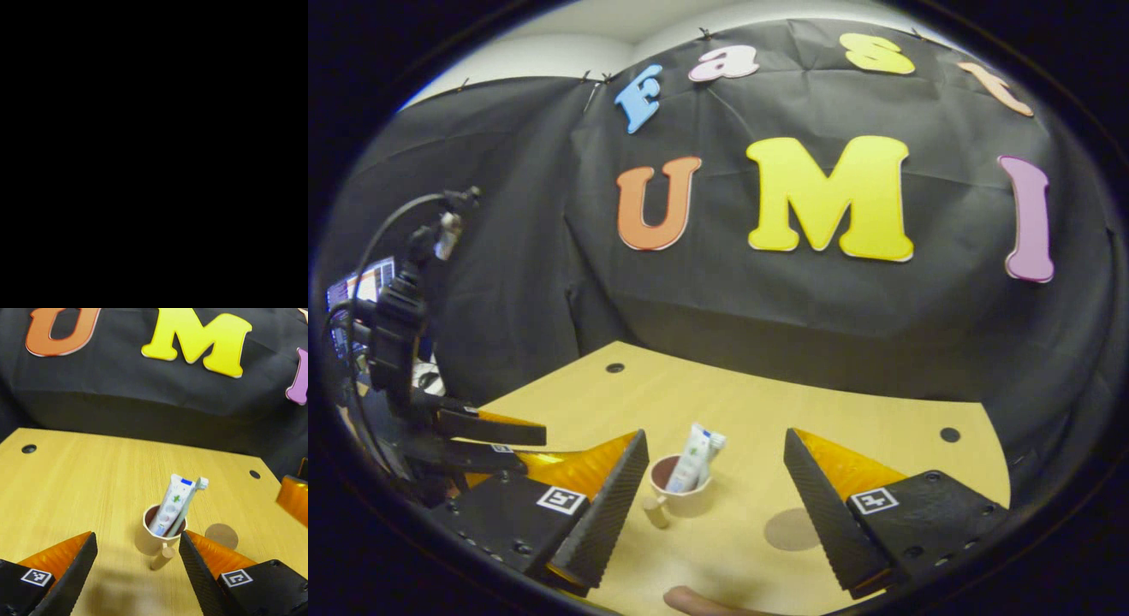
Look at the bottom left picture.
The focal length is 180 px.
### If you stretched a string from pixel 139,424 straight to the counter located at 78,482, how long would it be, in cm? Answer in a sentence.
Pixel 139,424 and the counter located at 78,482 are 29.5 cm apart.

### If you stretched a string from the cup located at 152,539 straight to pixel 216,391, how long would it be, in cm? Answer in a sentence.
The cup located at 152,539 and pixel 216,391 are 52.3 cm apart.

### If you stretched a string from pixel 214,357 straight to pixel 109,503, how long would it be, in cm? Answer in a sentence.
Pixel 214,357 and pixel 109,503 are 56.5 cm apart.

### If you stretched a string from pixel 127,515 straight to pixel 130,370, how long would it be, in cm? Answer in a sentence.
Pixel 127,515 and pixel 130,370 are 45.3 cm apart.

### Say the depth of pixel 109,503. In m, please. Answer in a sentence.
Looking through the camera, pixel 109,503 is about 0.363 m away.

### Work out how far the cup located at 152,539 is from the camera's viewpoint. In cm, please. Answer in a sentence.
The cup located at 152,539 is at a depth of 23.2 cm.

